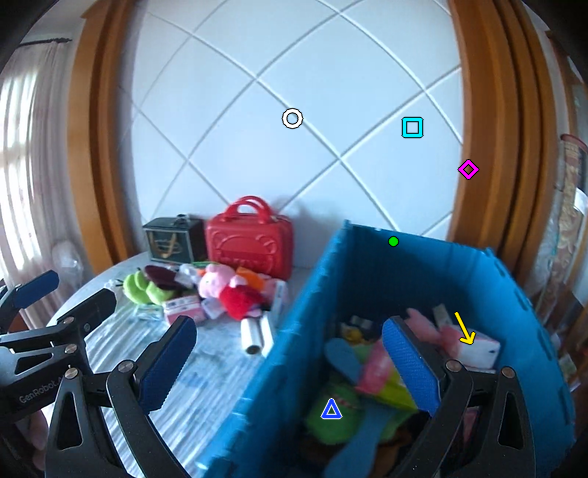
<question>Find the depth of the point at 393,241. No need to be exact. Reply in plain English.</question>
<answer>Measured from the camera, the point at 393,241 is 505 millimetres away.</answer>
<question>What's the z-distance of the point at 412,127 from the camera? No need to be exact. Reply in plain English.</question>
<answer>From the look of it, the point at 412,127 is 602 millimetres from the camera.</answer>
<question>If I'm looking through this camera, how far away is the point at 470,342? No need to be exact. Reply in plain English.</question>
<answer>From where the picture was taken, the point at 470,342 is about 256 millimetres away.</answer>
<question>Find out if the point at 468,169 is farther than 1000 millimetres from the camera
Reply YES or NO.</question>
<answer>NO</answer>
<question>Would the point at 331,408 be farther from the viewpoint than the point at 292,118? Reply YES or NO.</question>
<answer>NO</answer>
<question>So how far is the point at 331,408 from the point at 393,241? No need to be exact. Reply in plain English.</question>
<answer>The real-world distance between the point at 331,408 and the point at 393,241 is approximately 394 millimetres.</answer>
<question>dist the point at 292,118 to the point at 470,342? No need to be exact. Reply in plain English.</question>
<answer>The point at 292,118 and the point at 470,342 are 786 millimetres apart.</answer>
